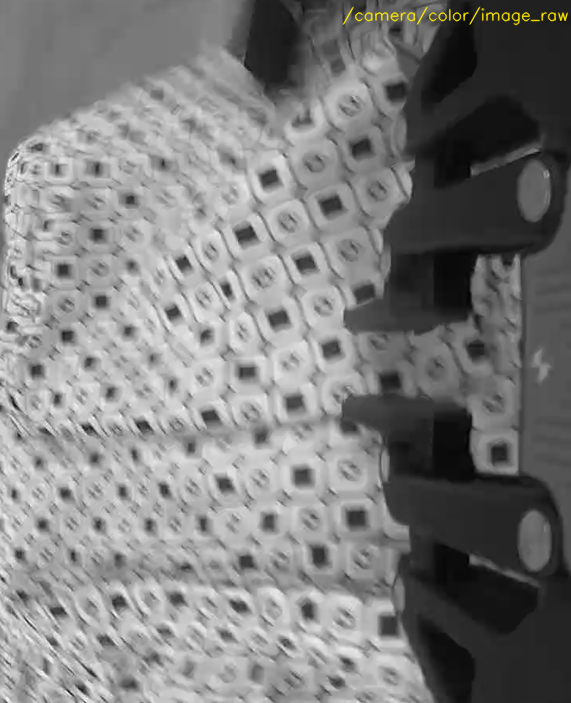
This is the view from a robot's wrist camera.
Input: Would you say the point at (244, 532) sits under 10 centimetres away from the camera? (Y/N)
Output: N
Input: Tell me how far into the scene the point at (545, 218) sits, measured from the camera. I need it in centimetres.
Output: Estimated at 6.2 centimetres.
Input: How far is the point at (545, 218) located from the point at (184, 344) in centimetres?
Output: approx 15.0 centimetres
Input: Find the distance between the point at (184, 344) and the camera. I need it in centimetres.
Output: Looks like 19.7 centimetres.
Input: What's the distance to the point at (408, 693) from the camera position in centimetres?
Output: The depth is 13.5 centimetres.
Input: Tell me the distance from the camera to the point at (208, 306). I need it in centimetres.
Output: Maybe 19.2 centimetres.
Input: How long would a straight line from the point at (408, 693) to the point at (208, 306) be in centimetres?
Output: 13.2 centimetres
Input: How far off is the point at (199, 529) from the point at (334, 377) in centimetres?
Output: I'd say 6.7 centimetres.
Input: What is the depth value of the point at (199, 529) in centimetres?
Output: The depth is 18.5 centimetres.
